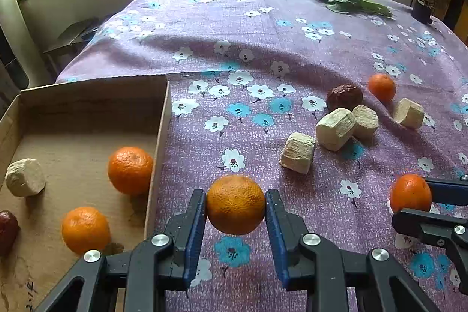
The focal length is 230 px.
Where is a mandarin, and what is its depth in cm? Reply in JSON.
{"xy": [236, 204], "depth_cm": 10.8}
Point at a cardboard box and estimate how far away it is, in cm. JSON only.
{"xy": [158, 145], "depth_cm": 15.2}
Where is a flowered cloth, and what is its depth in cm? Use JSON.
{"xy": [274, 48], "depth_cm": 24.8}
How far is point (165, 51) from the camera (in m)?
0.290
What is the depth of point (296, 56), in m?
0.241
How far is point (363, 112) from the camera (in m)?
0.193
